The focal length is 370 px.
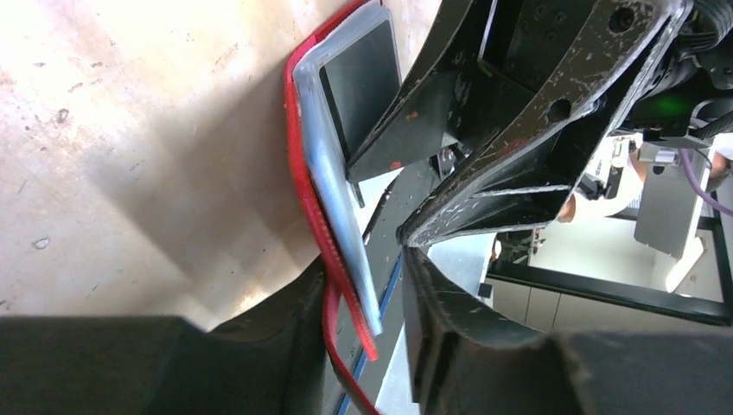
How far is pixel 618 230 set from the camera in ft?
14.44

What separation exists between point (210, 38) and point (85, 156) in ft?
0.17

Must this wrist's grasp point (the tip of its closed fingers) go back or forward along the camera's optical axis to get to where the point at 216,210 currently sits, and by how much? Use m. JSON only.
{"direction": "back", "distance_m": 0.023}

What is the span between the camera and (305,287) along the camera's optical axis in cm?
10.2

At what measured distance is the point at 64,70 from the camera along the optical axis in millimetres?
81

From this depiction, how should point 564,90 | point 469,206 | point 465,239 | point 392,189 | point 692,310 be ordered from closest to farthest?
point 564,90 → point 469,206 → point 392,189 → point 465,239 → point 692,310

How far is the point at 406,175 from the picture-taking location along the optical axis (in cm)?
28.7

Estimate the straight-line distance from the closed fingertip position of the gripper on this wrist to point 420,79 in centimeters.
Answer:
8.6

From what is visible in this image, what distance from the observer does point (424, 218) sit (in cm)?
15.4

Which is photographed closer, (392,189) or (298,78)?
(298,78)

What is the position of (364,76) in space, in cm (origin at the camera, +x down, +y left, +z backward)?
(-6.5, 0.4, -18.6)

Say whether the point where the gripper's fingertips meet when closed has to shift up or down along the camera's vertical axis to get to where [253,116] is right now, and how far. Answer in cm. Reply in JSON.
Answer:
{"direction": "up", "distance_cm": 5.2}

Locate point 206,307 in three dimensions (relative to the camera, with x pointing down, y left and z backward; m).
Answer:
(0.034, 0.057, -0.128)

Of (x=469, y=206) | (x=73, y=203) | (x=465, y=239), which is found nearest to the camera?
(x=73, y=203)

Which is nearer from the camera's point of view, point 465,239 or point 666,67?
point 666,67

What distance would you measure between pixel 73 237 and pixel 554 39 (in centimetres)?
18.0

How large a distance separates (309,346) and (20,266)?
0.211 ft

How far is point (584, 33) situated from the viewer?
0.13 metres

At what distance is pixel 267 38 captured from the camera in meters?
0.14

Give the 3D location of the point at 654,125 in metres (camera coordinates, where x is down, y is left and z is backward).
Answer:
(-0.052, -0.181, -0.236)

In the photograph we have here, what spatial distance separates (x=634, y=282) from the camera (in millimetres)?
4179

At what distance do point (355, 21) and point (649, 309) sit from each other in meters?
4.76

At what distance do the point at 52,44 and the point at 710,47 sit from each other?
241mm

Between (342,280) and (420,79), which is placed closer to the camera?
(342,280)

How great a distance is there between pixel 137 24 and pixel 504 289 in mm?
4800

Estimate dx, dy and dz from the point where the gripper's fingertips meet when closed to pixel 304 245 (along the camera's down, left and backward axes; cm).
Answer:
(-0.1, 3.2, -2.9)

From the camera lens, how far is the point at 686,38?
168 millimetres
